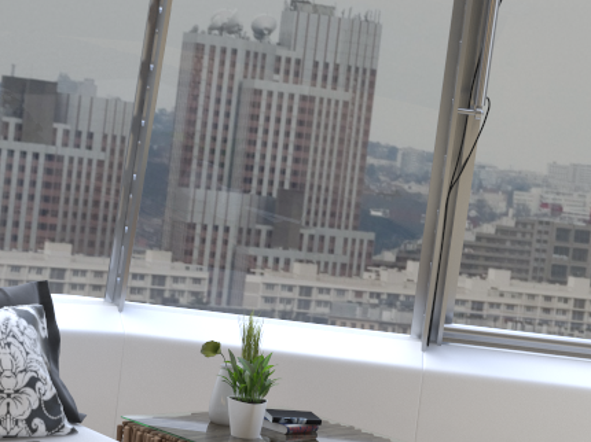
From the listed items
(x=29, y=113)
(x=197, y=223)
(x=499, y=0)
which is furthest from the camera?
(x=197, y=223)

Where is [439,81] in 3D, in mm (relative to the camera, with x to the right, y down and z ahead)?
(743, -720, 6278)

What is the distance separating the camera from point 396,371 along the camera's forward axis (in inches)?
244

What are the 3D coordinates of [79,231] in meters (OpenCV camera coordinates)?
(-1.16, 0.06, 6.58)

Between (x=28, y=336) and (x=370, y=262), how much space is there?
8.11 ft

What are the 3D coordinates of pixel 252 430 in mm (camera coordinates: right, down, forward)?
(-176, 859, 4998)

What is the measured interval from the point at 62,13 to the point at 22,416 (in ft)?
8.02

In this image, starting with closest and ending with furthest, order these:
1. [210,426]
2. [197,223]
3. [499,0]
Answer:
[210,426]
[499,0]
[197,223]

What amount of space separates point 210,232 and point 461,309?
143cm

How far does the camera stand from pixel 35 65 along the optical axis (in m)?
6.15

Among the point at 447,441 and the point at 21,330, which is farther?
the point at 447,441

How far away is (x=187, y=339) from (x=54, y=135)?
1255 millimetres

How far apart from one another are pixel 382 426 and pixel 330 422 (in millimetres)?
711

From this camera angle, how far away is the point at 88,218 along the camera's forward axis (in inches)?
259

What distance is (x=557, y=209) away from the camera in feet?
21.0

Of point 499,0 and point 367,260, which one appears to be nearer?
point 499,0

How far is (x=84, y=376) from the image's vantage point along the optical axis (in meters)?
6.21

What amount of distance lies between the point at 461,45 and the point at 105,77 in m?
1.83

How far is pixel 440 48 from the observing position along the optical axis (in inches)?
245

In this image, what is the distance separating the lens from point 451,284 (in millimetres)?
6554

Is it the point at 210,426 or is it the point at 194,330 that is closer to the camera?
the point at 210,426

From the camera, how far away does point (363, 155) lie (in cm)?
643

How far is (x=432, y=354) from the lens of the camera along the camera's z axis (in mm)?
6347
